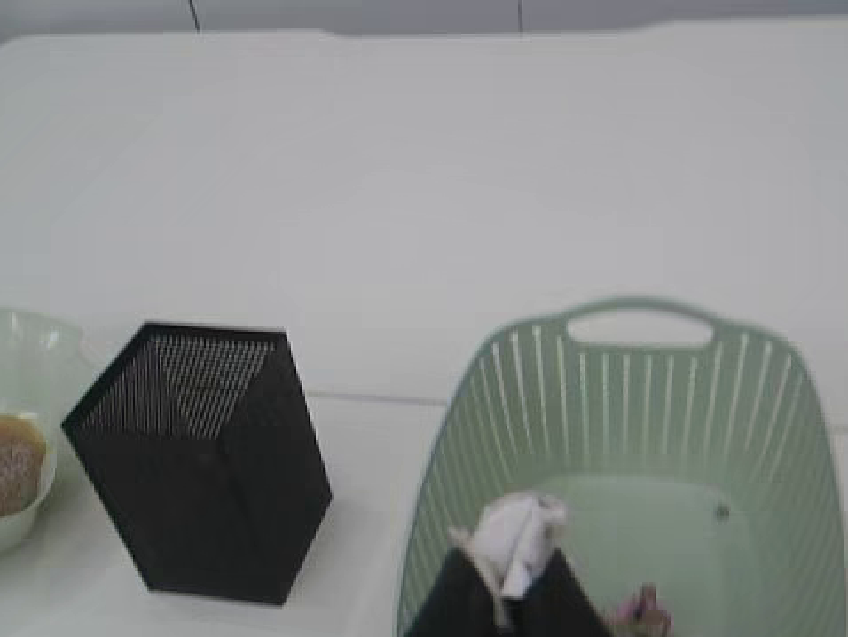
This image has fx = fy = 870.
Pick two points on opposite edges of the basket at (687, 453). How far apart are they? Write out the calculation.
Actual span ≈ 17.0 cm
Edge pixels: (443, 425), (847, 594)
Apparent span = √((847 − 443)² + (594 − 425)²) = 438 px
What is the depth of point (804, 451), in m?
0.37
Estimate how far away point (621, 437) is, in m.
0.45
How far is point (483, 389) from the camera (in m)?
0.41
